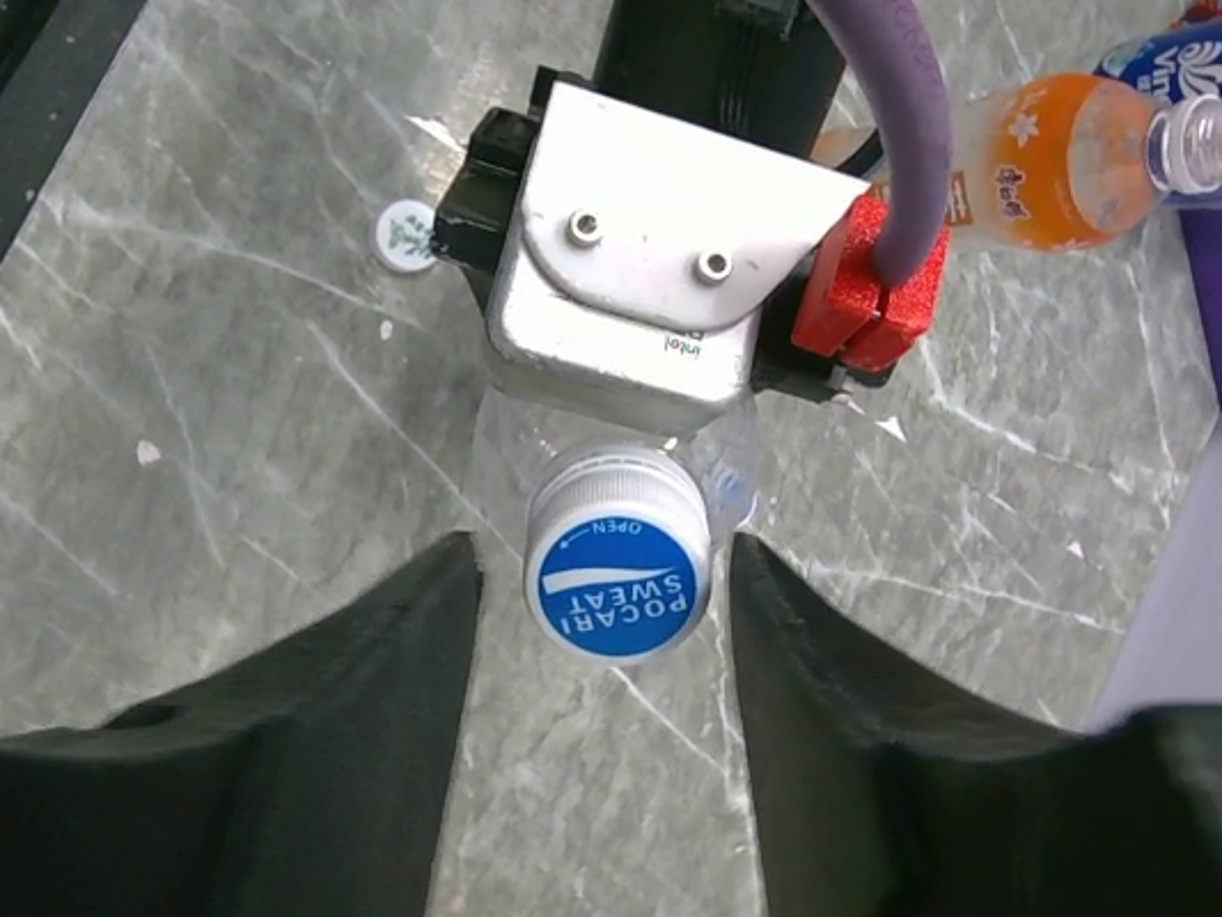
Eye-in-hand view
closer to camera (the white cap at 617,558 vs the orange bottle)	The white cap
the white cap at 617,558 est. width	1 in
